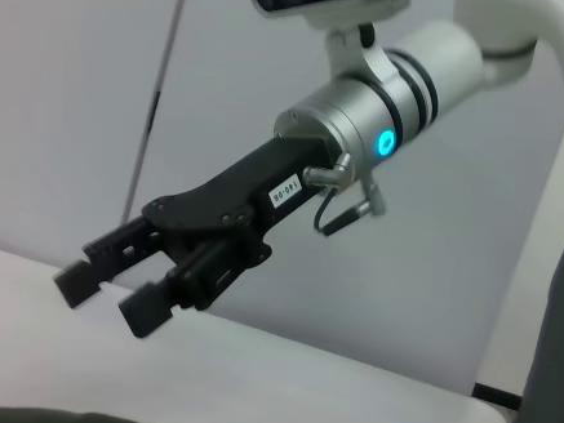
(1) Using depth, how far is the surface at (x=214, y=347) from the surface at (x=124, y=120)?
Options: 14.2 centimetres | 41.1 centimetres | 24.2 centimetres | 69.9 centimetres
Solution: 24.2 centimetres
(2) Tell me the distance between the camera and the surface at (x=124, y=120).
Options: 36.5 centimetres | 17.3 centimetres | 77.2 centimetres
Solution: 77.2 centimetres
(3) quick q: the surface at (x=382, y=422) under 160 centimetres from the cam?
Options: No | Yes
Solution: Yes
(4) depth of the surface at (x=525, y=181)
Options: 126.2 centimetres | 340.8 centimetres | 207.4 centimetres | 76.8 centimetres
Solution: 76.8 centimetres
